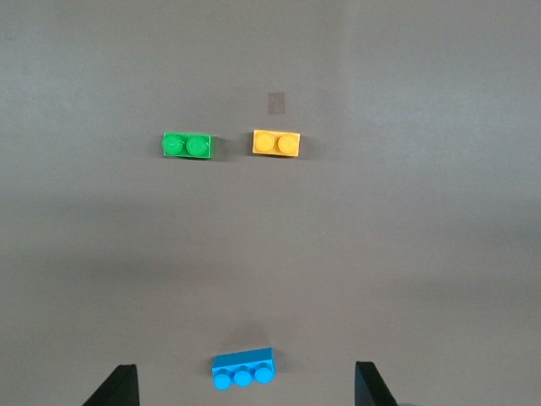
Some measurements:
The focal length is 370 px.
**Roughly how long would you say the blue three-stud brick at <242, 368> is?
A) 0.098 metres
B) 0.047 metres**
A) 0.098 metres

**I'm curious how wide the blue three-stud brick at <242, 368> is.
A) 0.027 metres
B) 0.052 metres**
B) 0.052 metres

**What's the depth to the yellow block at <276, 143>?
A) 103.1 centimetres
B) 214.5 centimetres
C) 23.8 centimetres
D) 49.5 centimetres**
D) 49.5 centimetres

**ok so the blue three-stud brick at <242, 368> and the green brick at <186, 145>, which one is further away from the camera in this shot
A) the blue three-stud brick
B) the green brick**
A) the blue three-stud brick

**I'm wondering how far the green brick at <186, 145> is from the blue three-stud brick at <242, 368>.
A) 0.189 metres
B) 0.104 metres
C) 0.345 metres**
C) 0.345 metres

